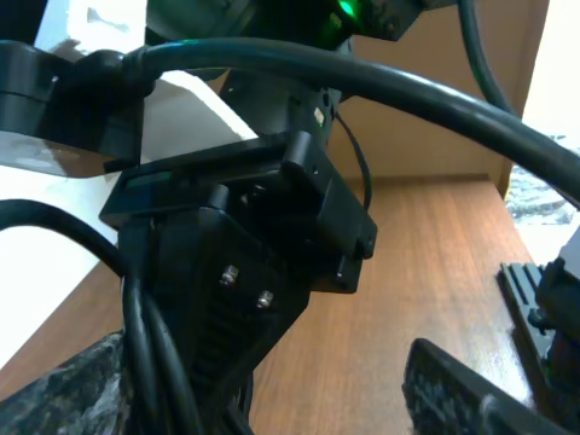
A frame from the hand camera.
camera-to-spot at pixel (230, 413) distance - 14 centimeters
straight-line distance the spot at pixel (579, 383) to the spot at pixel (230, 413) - 44 centimeters
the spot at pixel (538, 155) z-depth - 7 centimeters
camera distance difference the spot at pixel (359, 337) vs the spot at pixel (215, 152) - 41 centimeters
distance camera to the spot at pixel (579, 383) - 42 centimeters
